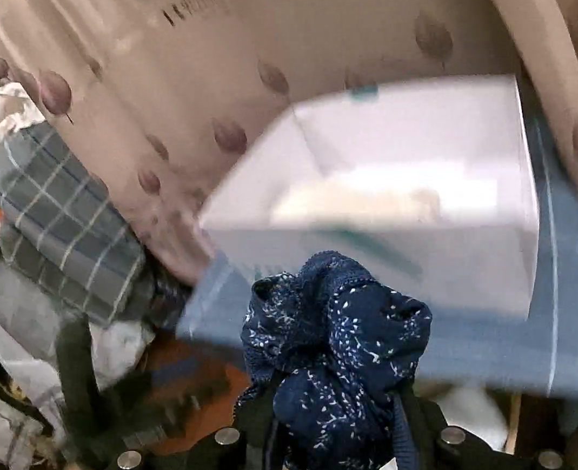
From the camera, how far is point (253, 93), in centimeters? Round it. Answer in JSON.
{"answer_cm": 61}
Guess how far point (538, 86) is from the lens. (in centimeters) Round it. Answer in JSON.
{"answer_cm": 23}
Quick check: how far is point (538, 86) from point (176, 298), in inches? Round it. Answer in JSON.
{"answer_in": 44}
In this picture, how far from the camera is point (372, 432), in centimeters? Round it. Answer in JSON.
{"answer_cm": 8}
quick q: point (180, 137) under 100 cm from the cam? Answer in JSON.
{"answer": true}
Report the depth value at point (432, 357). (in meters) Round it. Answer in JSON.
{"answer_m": 0.23}
